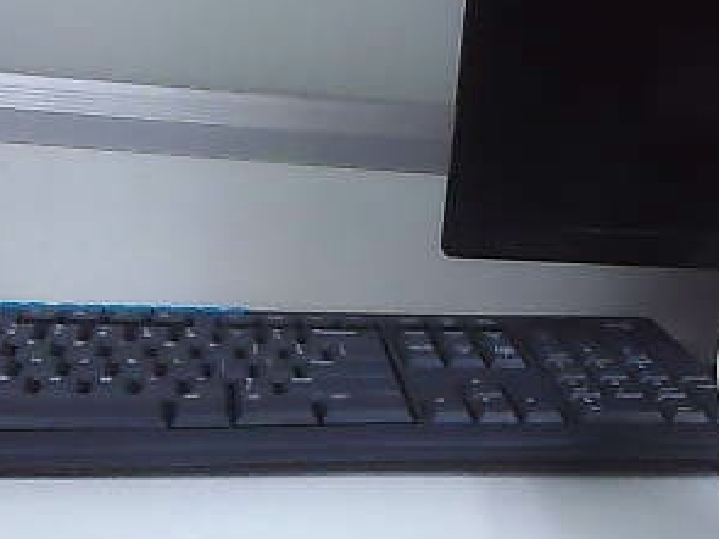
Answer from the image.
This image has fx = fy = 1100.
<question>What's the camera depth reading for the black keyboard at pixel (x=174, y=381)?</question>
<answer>approx. 444 millimeters</answer>
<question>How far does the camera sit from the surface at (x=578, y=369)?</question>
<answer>approx. 487 millimeters</answer>
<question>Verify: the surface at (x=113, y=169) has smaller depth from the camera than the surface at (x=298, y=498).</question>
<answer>no</answer>
